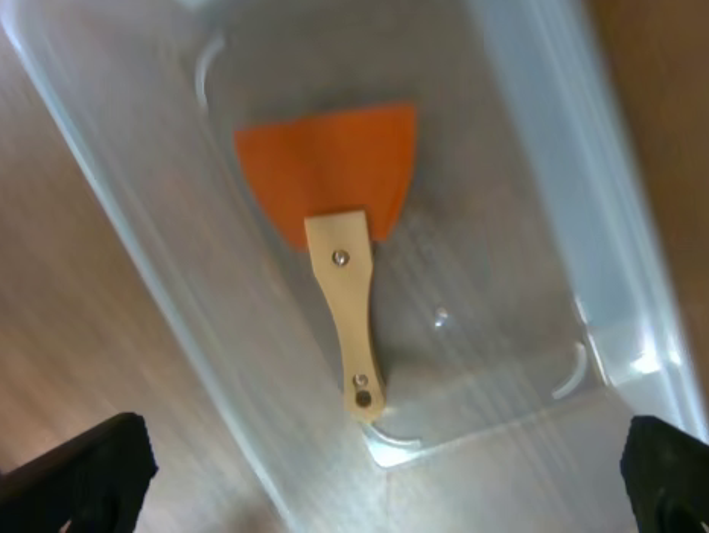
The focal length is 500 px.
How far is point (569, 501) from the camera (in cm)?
33.1
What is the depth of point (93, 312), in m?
0.314
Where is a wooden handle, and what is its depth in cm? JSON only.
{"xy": [337, 233], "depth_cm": 26.9}
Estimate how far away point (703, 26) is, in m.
0.257
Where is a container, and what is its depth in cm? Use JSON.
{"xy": [530, 340], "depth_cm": 30.4}
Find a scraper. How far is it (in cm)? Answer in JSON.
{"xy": [327, 162], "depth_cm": 26.5}
